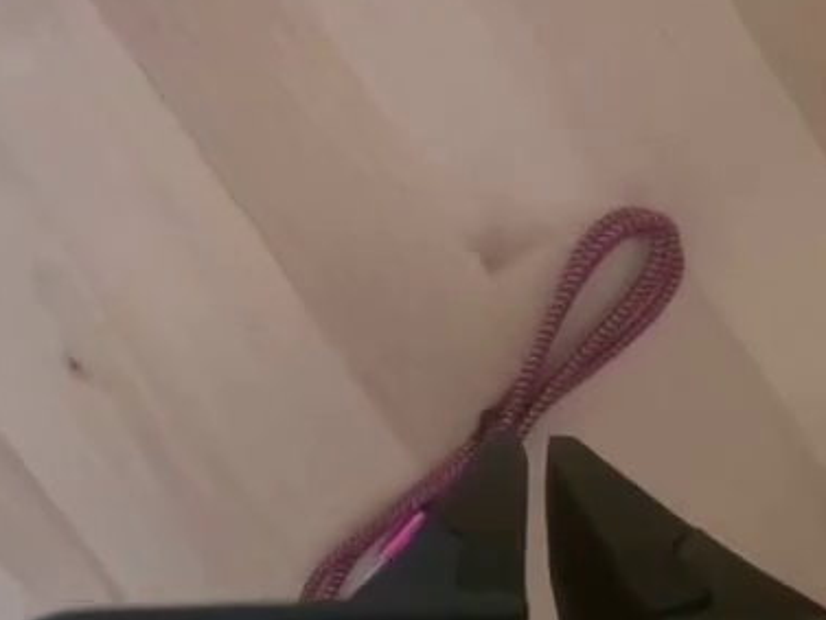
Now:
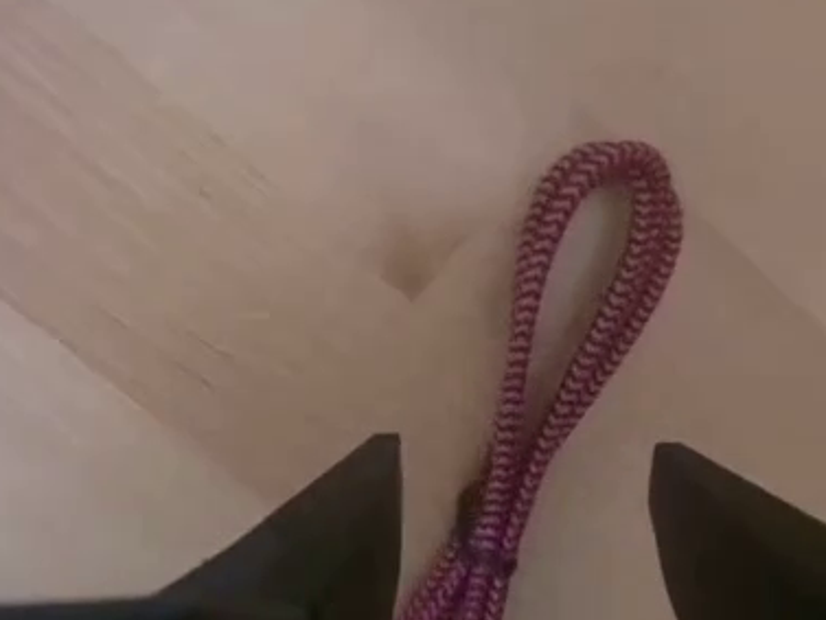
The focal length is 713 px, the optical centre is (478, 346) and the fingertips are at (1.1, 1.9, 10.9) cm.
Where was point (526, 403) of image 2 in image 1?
[543, 364]
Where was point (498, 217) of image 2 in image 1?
[559, 237]
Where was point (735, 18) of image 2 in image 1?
[749, 144]
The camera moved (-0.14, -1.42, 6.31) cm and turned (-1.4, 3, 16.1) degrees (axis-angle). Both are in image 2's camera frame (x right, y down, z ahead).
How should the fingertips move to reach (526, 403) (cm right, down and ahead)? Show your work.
In image 1: (543, 364)
Lens distortion: small
Without the rotation = (543, 364) rotated by (1.4, -3, -16.1) degrees = (506, 333)
Parallax in y = 333 - 403 = -70 px
Pixels from centre = 333 - 346 = -13 px
Depth = (focal length * move down - pixels from centre * move ahead) / parallax = (713 * (-1.42) - (-13) * 6.31) / (-70) = (-1012.46 - (-82.03)) / (-70) = -930.43 / (-70) = 13.3 cm
Right of the camera = (x - centre x) * depth / focal length = (526 - 478) * 13.3 / 713 = 0.9 cm
Down from the camera = (y - centre y) * depth / focal length = (403 - 346) * 13.3 / 713 = 1.1 cm
From the fingertips = (right, down, depth) - fingertips = (0.9, 1.1, 13.3) - (1.1, 1.9, 10.9) = (-0.2, -0.8, 2.4) cm
Would the fingertips close on that exact spot? no
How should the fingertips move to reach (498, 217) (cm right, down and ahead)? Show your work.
In image 1: (559, 237)
Lens distortion: small
Without the rotation = (559, 237) rotated by (1.4, -3, -16.1) degrees = (486, 207)
Parallax in x = 486 - 498 = -12 px
Pixels from centre = 486 - 478 = 8 px
Depth = (focal length * move right - pixels from centre * move ahead) / parallax = (713 * (-0.14) - 8 * 6.31) / (-12) = (-99.82 - 50.48) / (-12) = -150.3 / (-12) = 12.5 cm
Right of the camera = (x - centre x) * depth / focal length = (498 - 478) * 12.5 / 713 = 0.4 cm
Down from the camera = (y - centre y) * depth / focal length = (217 - 346) * 12.5 / 713 = -2.3 cm
From the fingertips = (right, down, depth) - fingertips = (0.4, -2.3, 12.5) - (1.1, 1.9, 10.9) = (-0.7, -4.2, 1.6) cm
Would the fingertips close on that exact spot? no
